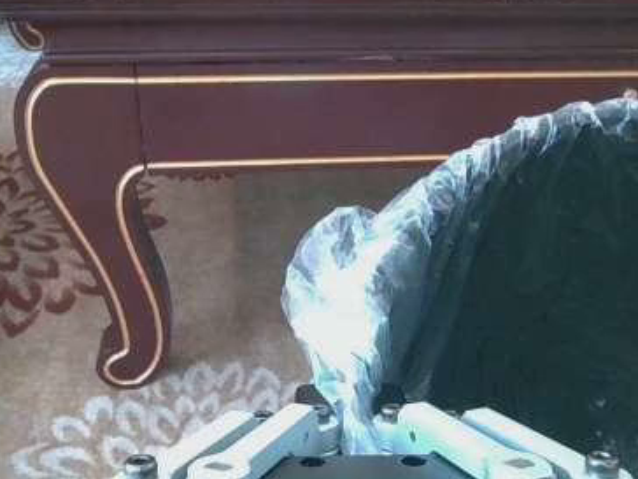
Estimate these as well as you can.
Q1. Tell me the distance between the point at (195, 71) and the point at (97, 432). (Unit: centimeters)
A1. ~44.9 cm

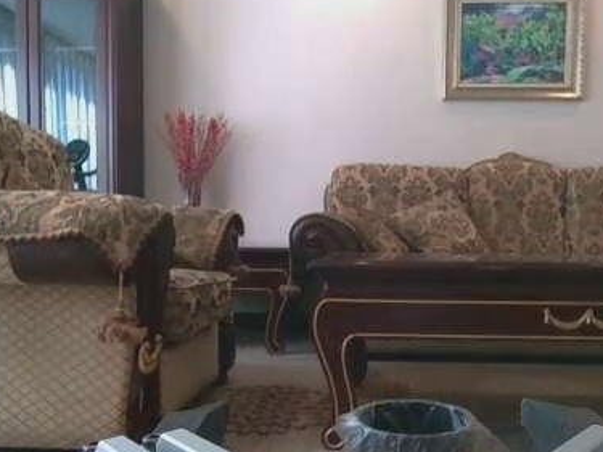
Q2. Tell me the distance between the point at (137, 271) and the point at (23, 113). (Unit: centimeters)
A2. ~234.7 cm

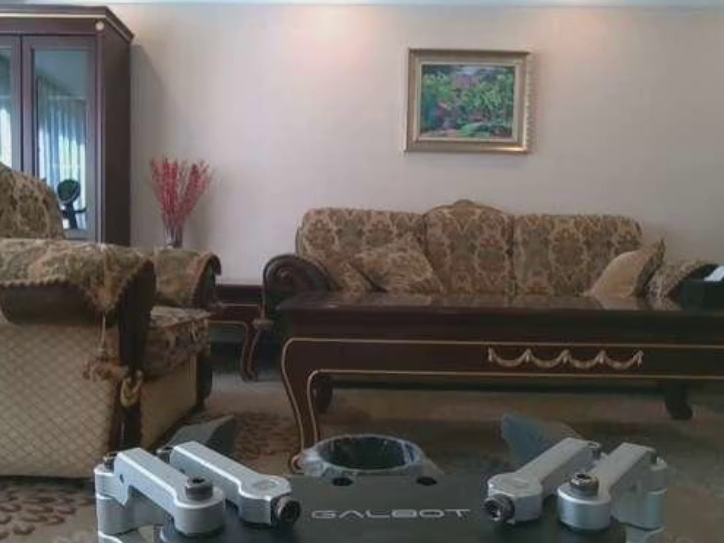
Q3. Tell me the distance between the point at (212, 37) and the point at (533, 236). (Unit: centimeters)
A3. ~242.3 cm

